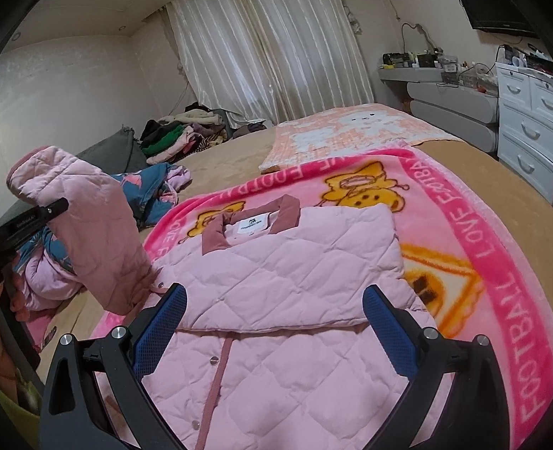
farther of pixel (237, 243) and pixel (205, 309) ... pixel (237, 243)
pixel (352, 380) depth ... 0.17 meters
pixel (391, 188) camera depth ... 0.45 meters
range to pixel (459, 243) ... 0.27 meters
pixel (239, 129) observed depth ... 2.39 meters
camera range to pixel (178, 176) ... 1.03 meters
range pixel (205, 309) to pixel (239, 129) ... 2.47 meters
